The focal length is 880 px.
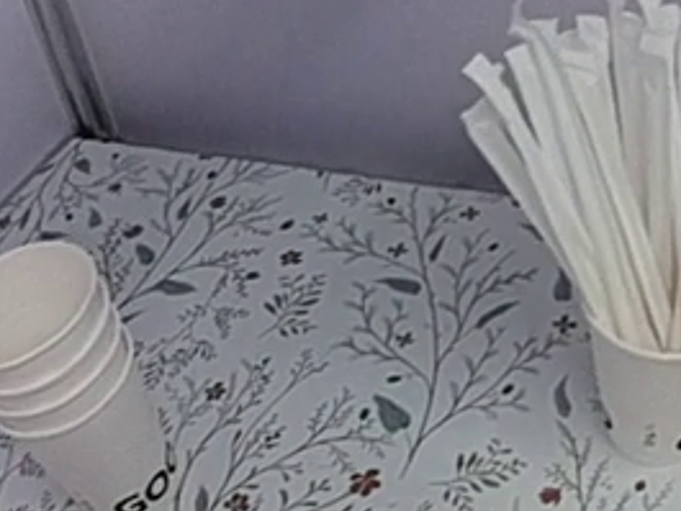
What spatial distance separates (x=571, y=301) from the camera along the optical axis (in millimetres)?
557

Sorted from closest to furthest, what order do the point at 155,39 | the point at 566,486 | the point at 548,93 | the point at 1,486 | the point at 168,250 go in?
the point at 548,93 → the point at 566,486 → the point at 1,486 → the point at 168,250 → the point at 155,39

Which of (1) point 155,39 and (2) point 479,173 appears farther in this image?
(1) point 155,39

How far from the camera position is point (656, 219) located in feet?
1.301

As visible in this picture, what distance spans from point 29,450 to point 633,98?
0.346 metres

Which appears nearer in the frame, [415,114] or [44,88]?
[415,114]

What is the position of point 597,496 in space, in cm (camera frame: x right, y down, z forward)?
(13.5, 13.2, 44.6)

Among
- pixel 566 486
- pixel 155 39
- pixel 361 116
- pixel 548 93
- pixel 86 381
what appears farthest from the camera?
pixel 155 39

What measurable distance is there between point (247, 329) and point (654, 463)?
28.4cm

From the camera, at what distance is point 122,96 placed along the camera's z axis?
2.855 feet

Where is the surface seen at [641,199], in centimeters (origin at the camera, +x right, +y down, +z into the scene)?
(14.2, -2.7, 39.8)

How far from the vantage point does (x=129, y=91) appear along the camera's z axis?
33.73 inches

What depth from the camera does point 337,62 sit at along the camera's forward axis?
71.5cm

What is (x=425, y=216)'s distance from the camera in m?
0.651

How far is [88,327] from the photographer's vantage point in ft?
1.332

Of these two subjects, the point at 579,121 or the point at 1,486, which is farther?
the point at 1,486

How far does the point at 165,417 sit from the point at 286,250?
0.532ft

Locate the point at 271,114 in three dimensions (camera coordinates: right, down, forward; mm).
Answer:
(-64, -127, 788)

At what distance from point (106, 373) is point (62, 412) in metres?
0.029

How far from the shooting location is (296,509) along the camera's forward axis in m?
0.483

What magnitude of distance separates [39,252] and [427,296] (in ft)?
0.855

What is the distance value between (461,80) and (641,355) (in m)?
0.351

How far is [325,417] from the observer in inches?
20.83
